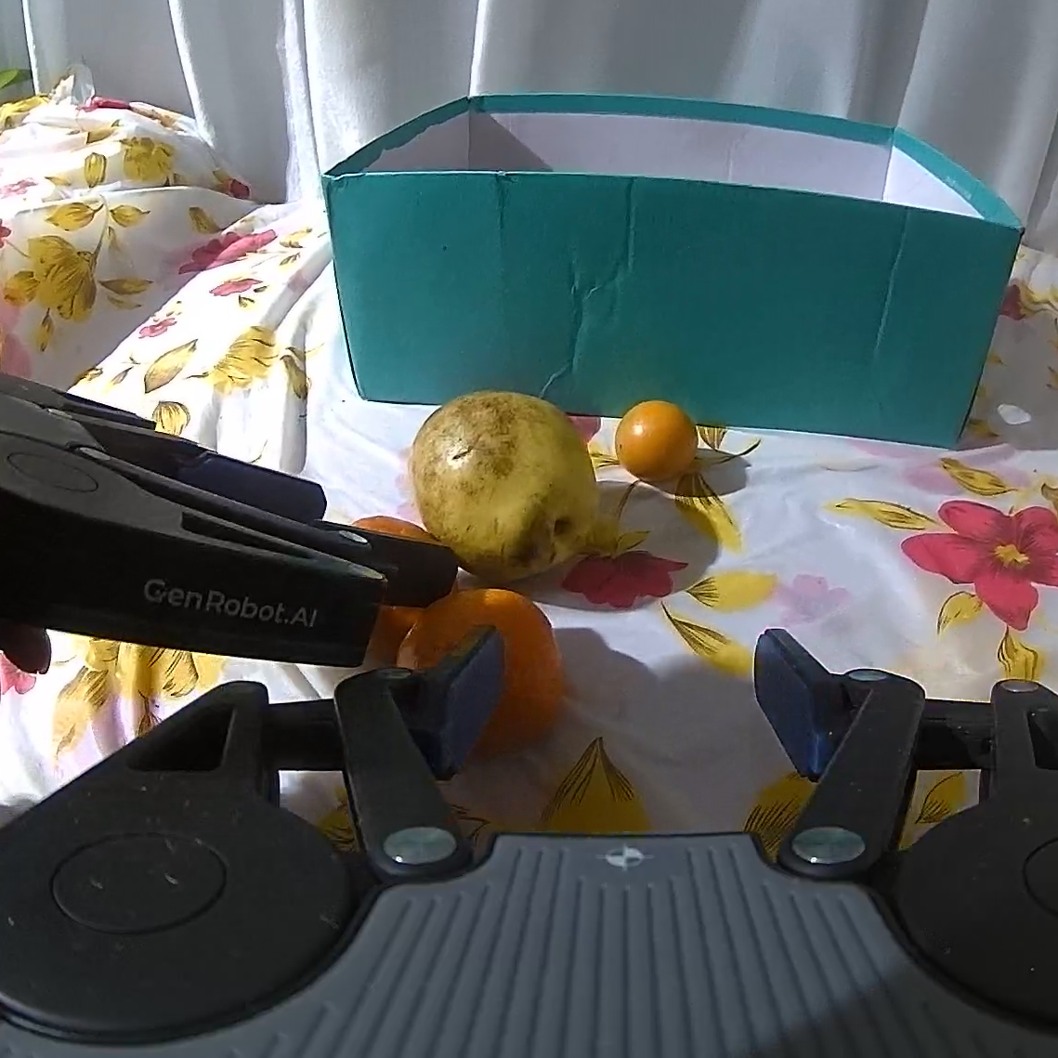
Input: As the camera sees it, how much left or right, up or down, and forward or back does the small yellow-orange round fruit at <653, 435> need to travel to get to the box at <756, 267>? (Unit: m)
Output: 0.038 meters right / 0.062 meters up / 0.005 meters back
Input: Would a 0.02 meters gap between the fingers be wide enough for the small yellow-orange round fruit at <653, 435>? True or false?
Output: false
